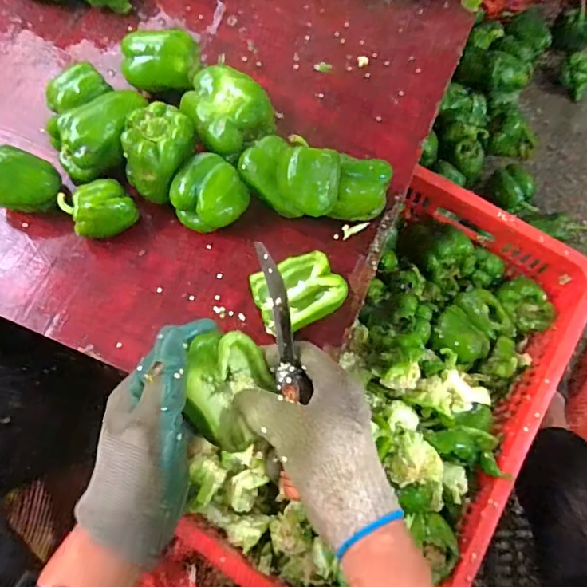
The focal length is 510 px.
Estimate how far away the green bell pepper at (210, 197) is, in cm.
51.2
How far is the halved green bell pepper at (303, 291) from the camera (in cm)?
49.8
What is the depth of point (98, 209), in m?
0.48
